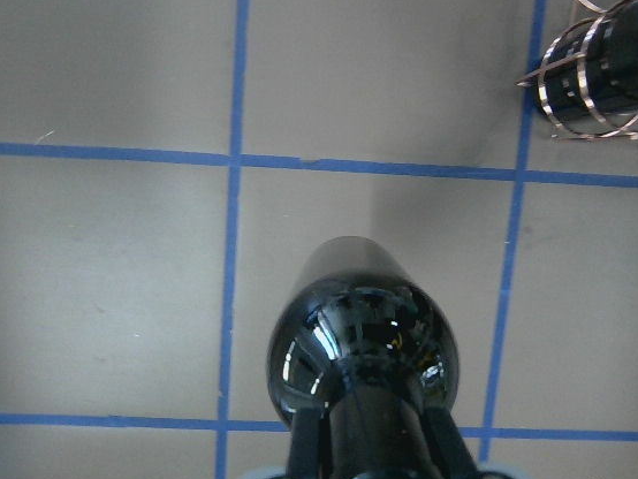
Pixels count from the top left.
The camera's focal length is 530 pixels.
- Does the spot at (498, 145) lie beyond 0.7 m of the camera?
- No
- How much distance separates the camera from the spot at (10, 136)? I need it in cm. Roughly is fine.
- Its depth is about 46 cm.
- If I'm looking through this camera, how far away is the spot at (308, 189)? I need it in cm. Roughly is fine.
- Its depth is about 47 cm.
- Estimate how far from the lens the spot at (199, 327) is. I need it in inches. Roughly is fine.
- 19 in.
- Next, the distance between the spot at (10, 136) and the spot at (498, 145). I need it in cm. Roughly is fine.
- 42 cm or so.
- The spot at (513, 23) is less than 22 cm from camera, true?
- No
